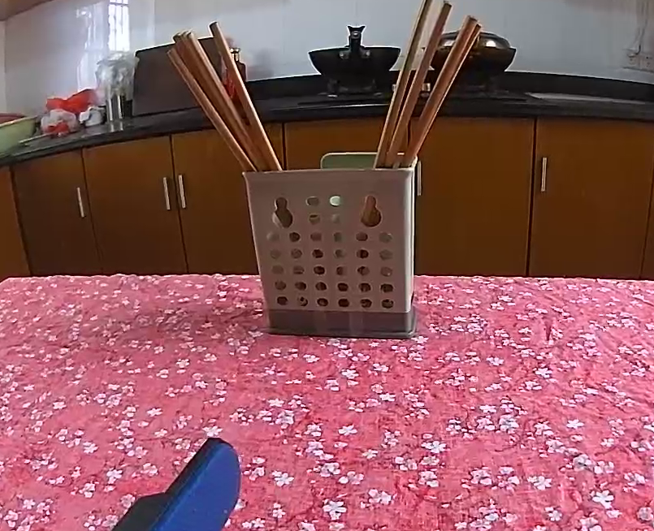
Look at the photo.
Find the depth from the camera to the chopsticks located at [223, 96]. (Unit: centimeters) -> approximately 35.3 centimetres
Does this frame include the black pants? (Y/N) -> N
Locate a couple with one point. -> no couple in view
